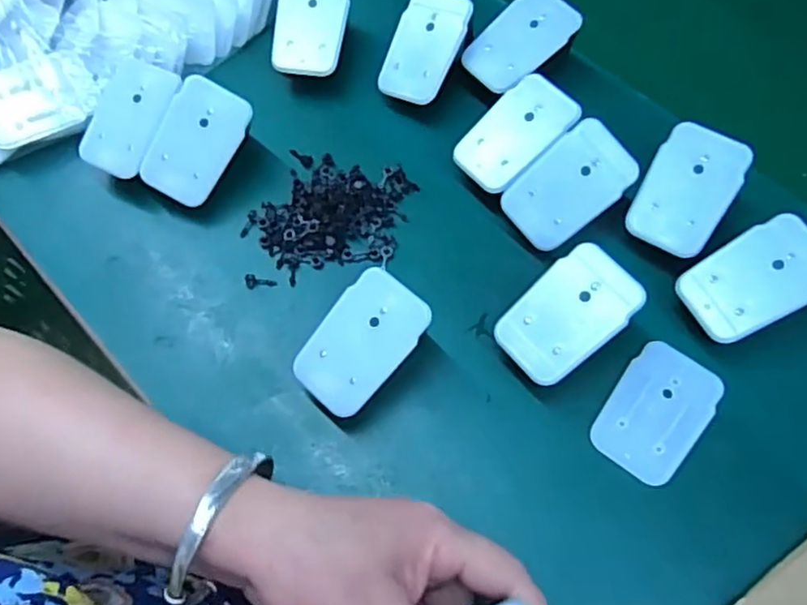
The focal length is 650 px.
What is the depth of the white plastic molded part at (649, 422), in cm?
33.0
